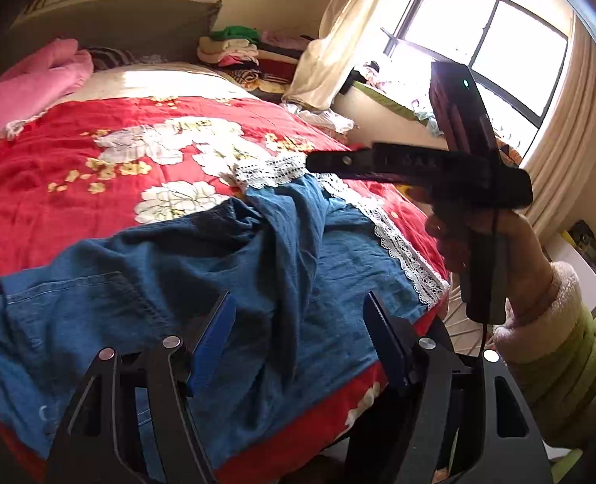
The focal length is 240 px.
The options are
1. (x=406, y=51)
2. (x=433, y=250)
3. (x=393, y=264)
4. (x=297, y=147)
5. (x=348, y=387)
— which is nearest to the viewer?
(x=348, y=387)

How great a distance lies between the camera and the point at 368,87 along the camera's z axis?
61.53 inches

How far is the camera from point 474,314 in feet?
0.485

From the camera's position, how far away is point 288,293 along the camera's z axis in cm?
17.7

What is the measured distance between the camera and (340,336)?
0.619 feet

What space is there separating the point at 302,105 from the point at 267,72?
0.393 metres

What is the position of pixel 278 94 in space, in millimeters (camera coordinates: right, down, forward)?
(-150, -1119, 1557)

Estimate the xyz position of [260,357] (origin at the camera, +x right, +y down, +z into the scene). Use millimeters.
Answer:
(-26, 80, 149)

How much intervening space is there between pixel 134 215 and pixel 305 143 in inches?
15.25

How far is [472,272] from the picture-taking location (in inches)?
5.58

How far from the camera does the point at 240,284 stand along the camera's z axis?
16.9 cm

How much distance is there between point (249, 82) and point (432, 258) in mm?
1633

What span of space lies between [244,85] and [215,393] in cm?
174.7

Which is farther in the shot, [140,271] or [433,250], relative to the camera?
[433,250]

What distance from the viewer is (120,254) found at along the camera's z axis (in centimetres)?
13.8

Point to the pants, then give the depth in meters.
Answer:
[206,284], 0.155 meters

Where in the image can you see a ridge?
(294,238)

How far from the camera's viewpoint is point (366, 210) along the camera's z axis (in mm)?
351
